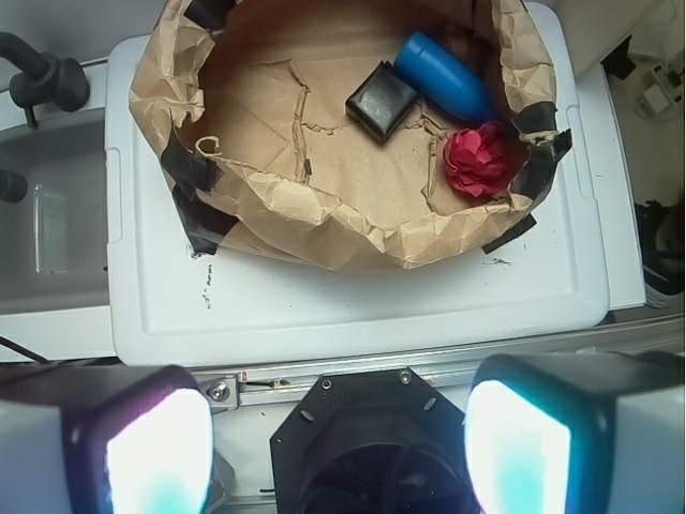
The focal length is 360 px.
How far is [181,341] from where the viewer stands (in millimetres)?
306

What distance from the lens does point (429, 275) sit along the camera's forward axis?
0.323 metres

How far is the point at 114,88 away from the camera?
32.0cm

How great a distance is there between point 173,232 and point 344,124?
0.186 metres

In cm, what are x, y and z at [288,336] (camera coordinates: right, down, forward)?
(-3.2, 6.6, 31.1)

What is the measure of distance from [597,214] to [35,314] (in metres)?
0.545

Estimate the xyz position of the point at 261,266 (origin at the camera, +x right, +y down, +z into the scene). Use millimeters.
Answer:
(-58, 4, 315)

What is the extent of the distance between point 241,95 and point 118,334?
244 millimetres

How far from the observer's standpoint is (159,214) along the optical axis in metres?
0.313

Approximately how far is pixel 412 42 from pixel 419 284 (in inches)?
8.16

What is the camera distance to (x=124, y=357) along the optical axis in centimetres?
30.3

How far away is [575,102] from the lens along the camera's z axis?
1.102 ft

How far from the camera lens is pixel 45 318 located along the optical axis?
1.008ft

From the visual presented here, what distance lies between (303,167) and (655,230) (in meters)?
0.365

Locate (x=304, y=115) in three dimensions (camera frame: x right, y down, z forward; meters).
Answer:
(-0.019, -0.137, 0.328)

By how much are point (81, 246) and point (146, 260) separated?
6.8 centimetres

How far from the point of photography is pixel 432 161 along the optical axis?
32.6 cm

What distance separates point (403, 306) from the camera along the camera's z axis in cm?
31.9
